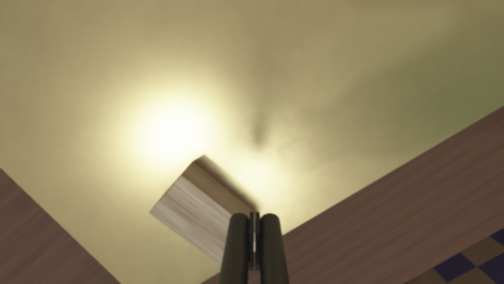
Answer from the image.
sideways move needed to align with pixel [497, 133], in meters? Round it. right by 0.18 meters
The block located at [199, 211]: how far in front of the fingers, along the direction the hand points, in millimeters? around 38 millimeters
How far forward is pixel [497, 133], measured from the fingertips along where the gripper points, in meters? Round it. around 0.07 meters
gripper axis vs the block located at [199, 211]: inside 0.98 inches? nope
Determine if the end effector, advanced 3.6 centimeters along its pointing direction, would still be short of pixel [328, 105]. yep
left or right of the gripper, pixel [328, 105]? right
